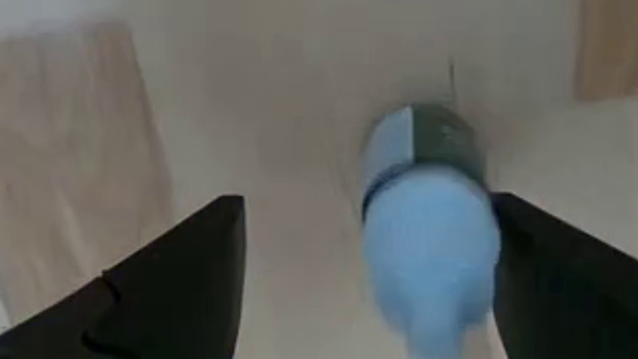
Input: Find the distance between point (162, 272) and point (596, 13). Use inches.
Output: 3.0 in
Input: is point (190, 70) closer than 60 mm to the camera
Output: nope
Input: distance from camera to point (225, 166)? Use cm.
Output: 12.3 cm
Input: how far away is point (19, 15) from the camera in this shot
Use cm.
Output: 11.3 cm
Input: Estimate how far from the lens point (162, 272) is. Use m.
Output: 0.078 m
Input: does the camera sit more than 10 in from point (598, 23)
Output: nope
